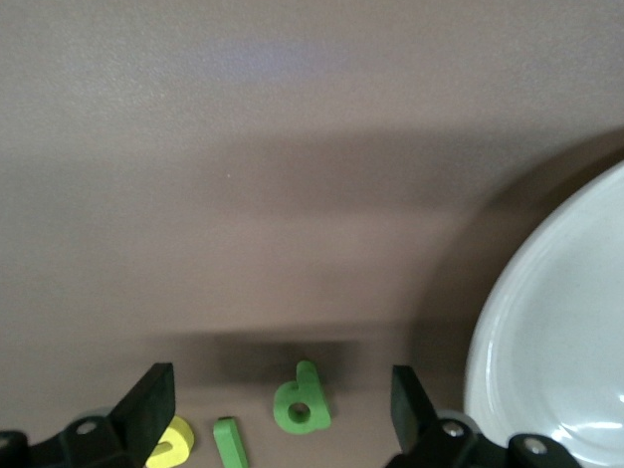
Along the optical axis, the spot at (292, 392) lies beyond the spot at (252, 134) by 26 mm.
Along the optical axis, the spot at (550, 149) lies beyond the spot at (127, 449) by 33 mm.
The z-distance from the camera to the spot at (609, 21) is 134 mm.
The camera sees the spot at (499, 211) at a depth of 154 mm.
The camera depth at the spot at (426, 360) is 174 mm.
